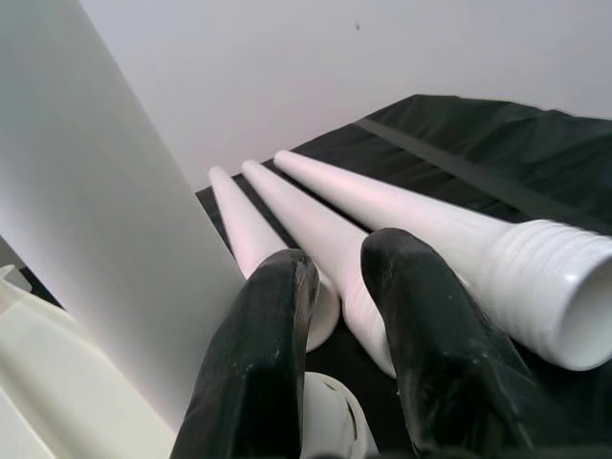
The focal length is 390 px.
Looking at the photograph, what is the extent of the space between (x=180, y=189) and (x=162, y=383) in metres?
0.04

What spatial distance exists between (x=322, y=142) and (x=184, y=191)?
0.44 metres

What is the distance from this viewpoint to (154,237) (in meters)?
0.07

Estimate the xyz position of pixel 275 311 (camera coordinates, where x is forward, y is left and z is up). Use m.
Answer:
(0.064, 0.005, -0.014)

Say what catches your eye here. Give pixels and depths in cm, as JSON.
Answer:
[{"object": "leg", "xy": [87, 240], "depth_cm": 6.4}]

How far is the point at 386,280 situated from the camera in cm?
7.9

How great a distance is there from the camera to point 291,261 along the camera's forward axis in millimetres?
78

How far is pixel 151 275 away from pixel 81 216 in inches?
0.59

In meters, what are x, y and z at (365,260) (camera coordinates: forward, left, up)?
(0.096, -0.014, -0.009)

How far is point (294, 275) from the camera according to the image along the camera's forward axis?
73 mm

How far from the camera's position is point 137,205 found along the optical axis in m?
0.07

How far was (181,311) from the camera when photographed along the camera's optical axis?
0.241ft

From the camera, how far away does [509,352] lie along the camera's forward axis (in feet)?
0.20

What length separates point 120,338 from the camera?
7.1 centimetres
